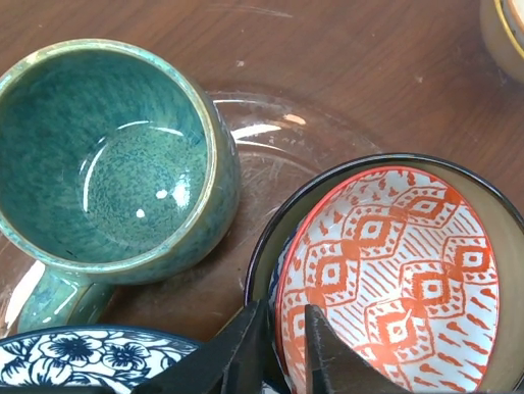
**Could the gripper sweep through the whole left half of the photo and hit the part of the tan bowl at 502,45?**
no

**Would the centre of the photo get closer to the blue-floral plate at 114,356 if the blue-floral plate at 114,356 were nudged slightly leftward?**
no

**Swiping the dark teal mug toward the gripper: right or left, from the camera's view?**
right

